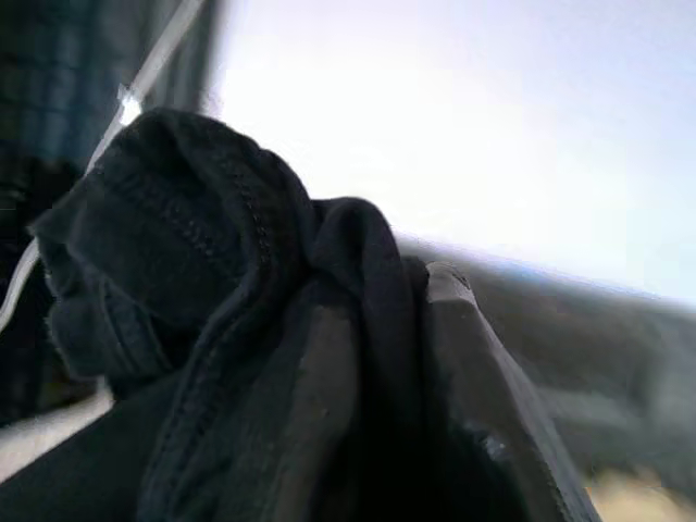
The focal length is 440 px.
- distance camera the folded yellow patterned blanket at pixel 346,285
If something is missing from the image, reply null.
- null
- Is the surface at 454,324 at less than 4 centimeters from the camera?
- No.
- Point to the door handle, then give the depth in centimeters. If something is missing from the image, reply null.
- null
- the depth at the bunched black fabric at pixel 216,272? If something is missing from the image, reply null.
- It's roughly 9.4 centimeters from the lens.
